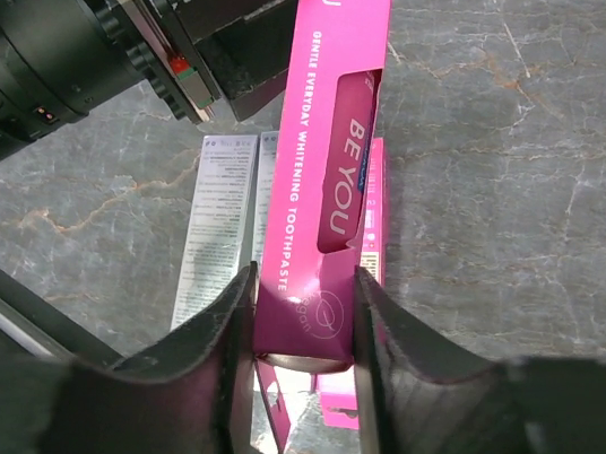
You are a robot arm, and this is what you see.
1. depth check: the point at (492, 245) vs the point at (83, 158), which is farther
point at (83, 158)
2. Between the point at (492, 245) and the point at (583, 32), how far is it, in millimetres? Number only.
159
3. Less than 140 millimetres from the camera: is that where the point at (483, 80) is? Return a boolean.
False
